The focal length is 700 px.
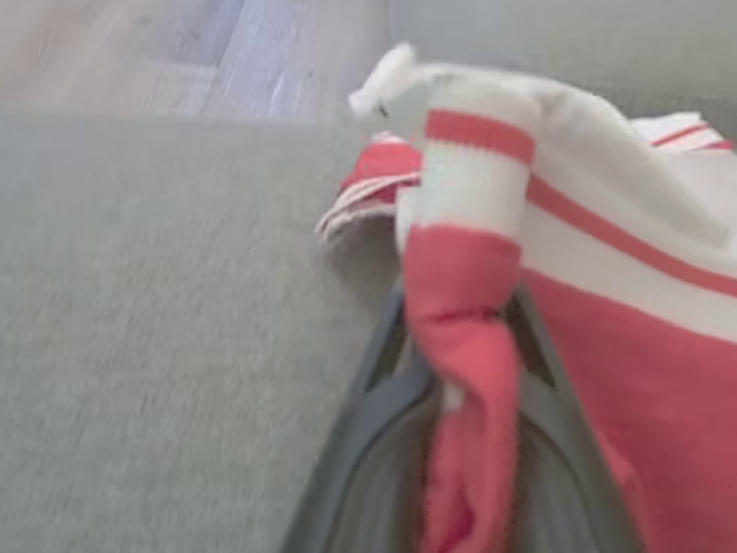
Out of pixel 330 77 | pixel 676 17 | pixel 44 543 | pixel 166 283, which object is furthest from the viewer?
pixel 330 77

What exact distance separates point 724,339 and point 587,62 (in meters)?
0.386

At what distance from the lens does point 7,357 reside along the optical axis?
0.191 m

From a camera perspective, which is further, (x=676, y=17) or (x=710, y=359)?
(x=676, y=17)

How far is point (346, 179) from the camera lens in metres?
0.257

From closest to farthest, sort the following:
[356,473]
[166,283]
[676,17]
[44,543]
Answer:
[356,473]
[44,543]
[166,283]
[676,17]

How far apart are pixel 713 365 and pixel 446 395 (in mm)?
67

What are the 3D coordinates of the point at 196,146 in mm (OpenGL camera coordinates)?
(-69, 53, -291)

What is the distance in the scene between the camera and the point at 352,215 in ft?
0.782

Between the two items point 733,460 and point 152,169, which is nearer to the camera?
point 733,460

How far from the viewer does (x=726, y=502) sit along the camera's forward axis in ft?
0.400

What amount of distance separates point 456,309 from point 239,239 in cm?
16.5

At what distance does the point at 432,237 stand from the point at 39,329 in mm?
152

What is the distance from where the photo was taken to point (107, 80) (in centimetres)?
104.7

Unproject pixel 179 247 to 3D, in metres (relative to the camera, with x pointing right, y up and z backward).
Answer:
(-0.060, 0.010, -0.230)

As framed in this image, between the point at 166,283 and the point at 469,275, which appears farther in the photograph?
the point at 166,283

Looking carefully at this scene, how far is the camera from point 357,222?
24.3 centimetres

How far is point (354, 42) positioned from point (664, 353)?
3.897ft

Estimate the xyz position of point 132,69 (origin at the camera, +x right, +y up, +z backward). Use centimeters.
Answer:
(-35.3, 31.3, -107.3)

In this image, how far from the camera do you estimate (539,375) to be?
0.084m

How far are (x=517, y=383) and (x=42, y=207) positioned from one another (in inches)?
8.31

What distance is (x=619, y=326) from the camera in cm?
11.6

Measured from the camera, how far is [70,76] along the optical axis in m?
1.043
